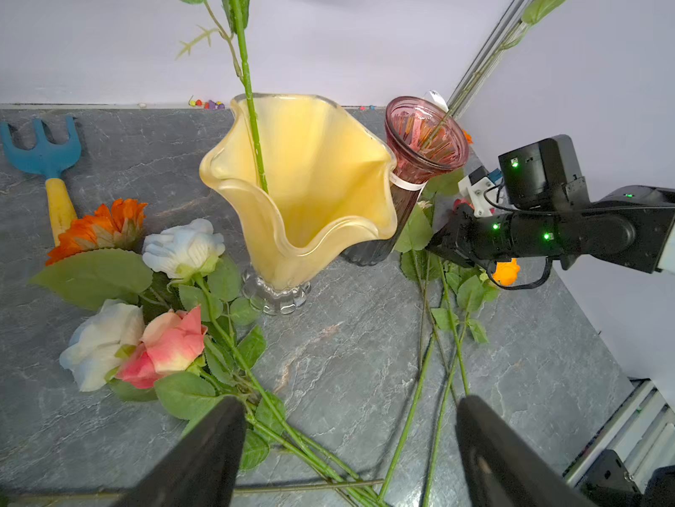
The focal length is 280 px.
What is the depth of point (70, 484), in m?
0.25
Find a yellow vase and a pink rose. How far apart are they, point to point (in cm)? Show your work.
Yellow vase: pixel (330, 173), depth ≈ 27.0 cm
Pink rose: pixel (172, 340), depth ≈ 27.0 cm
Difference in the image plane ≈ 21.1 cm
Depth difference = 27.0 - 27.0 = 0.0 cm
Straight-line distance = √(difference in the image plane² + depth difference²) = √(21.1² + 0.0²) = 21.1 cm
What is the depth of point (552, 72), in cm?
57.6
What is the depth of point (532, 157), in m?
0.29
